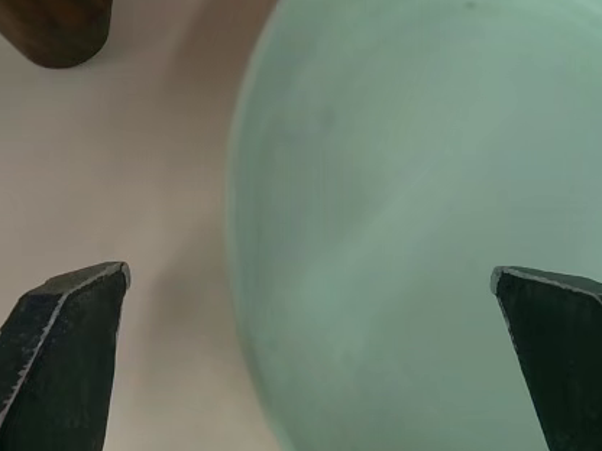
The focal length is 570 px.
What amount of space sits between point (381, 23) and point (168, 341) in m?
0.096

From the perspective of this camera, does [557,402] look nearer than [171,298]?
Yes

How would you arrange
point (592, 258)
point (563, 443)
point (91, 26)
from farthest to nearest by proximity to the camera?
point (592, 258), point (91, 26), point (563, 443)

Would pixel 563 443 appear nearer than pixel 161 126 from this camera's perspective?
Yes

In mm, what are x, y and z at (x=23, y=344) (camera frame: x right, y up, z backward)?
(-33, -14, -66)

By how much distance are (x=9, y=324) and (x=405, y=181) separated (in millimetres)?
103

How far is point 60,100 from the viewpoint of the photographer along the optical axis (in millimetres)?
123

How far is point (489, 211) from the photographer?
0.157m

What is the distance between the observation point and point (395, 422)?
133mm

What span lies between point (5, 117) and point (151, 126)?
0.101 ft

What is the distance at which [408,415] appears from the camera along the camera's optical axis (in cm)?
13.5

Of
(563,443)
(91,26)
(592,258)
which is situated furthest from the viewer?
(592,258)

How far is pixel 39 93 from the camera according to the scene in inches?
4.81

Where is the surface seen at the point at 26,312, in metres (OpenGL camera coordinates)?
(-0.035, -0.011, -0.071)

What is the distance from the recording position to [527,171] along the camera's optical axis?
0.539 ft

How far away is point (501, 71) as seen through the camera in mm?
165

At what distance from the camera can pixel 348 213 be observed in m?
0.139

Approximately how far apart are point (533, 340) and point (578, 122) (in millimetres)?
105

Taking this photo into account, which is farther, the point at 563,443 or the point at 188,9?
the point at 188,9

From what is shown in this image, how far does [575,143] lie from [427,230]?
0.061 meters

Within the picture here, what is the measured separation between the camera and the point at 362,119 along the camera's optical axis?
0.144 m

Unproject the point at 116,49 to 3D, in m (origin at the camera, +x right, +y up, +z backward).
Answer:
(-0.042, 0.040, -0.128)

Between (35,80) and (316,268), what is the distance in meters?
0.076
